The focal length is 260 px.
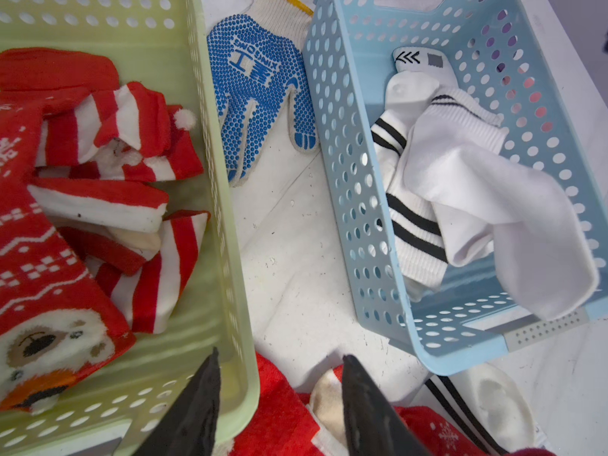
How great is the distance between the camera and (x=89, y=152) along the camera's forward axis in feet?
0.489

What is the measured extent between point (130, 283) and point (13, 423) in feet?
0.318

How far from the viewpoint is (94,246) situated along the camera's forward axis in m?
0.159

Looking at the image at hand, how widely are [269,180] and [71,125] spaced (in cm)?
14.6

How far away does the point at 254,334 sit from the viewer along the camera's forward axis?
0.674ft

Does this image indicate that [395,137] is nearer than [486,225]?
No

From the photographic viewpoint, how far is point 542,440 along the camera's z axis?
23.0 cm

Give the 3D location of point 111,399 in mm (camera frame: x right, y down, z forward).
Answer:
(-121, 101, 153)

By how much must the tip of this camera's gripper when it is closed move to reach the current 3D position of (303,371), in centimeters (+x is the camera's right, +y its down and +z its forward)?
(0.6, 6.1, 11.6)

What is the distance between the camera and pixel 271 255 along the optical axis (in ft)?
0.732

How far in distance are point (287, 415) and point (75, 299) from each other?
0.489 ft

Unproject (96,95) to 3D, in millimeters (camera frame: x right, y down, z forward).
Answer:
(-159, -95, 183)

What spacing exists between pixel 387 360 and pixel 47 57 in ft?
1.192

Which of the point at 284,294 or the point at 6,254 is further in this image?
the point at 284,294

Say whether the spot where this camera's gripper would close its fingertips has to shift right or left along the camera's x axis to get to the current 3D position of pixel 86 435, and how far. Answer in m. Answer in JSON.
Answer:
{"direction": "left", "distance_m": 0.099}

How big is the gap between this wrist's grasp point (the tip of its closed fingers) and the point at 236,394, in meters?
0.057

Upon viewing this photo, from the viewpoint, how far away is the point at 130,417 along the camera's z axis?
0.419 feet

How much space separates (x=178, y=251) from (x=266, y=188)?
0.306 ft

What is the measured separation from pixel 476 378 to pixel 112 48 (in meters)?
0.421

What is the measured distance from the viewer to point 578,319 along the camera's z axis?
0.196 m

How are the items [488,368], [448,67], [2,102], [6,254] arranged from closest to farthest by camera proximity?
1. [6,254]
2. [2,102]
3. [488,368]
4. [448,67]

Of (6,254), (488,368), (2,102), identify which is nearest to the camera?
(6,254)

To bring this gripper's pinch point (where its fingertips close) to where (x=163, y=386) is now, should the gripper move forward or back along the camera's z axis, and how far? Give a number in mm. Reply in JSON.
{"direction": "forward", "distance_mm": 65}

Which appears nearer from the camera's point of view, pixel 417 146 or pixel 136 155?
pixel 136 155

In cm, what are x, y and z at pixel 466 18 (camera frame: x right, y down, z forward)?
(17.6, -21.3, 29.0)

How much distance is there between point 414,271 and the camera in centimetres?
21.7

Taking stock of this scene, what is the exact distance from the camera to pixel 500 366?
27.3 cm
